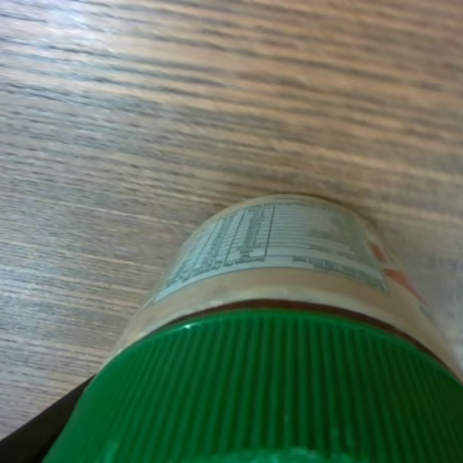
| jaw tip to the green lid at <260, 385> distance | 1.8 in. |
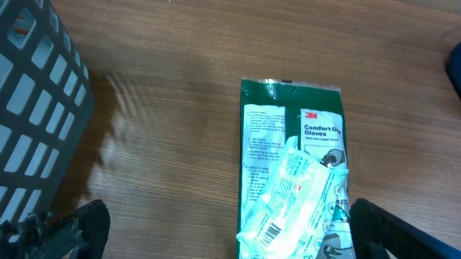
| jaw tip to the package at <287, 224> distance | 6.0 in. |
